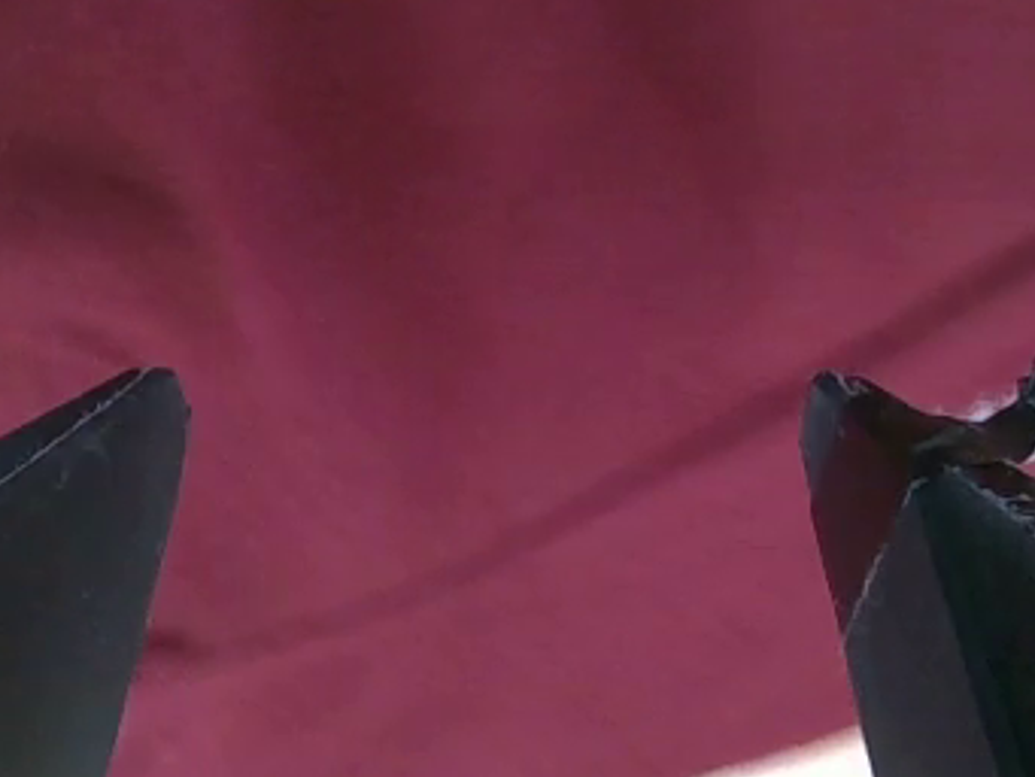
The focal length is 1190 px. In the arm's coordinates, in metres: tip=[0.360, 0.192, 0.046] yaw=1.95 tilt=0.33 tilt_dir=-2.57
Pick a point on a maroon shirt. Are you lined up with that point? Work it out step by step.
Maroon shirt: pixel (496, 4)
Going straight down, the gripper lands at: (506, 284)
Error right in the image ≈ -0.001 m
Error up in the image ≈ 0.043 m
Image right, in the arm's axes = (cos(yaw), sin(yaw)) = (cos(1.95), sin(1.95)) = (-0.370, 0.929)
Image up, in the arm's axes = (-sin(yaw), cos(yaw)) = (-0.929, -0.370)
Move = error right · image right + error up · image up = -0.001 · (-0.370, 0.929) + 0.043 · (-0.929, -0.370) = (-0.040, -0.017) m
New position = tip + move = (0.360, 0.192) + (-0.040, -0.017) = (0.320, 0.175) m
Distance to move = √((-0.040)² + (-0.017)²) = 0.043 m
Lined up (within 0.02 m)? 0.043 ≥ 0.02, so no
